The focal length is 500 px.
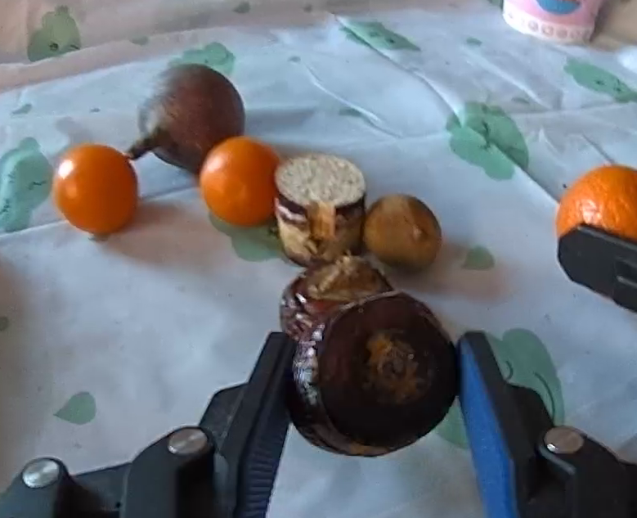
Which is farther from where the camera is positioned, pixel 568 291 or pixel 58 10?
pixel 58 10

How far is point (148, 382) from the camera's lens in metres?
0.146

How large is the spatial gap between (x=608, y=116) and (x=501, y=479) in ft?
0.913

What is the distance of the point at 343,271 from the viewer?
0.487ft

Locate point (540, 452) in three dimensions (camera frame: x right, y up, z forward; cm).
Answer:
(3.6, -3.3, 7.3)

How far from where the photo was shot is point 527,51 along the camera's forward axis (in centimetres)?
33.3

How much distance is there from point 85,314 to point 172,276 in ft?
0.115

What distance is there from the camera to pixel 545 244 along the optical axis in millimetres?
185

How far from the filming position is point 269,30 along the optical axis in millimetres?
332

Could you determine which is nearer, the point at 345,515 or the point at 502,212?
the point at 345,515

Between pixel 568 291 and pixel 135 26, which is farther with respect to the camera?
pixel 135 26

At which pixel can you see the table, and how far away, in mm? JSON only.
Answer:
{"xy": [358, 54], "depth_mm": 298}

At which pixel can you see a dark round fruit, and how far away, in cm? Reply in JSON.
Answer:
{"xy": [374, 385], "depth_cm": 10.3}

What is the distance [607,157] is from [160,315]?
23.4 cm

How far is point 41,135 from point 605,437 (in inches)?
11.25

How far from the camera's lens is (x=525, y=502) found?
6.7 cm

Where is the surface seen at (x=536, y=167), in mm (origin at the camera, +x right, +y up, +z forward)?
(105, 44, 224)

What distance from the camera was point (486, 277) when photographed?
0.575 feet

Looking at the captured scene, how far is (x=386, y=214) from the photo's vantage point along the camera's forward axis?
0.552ft
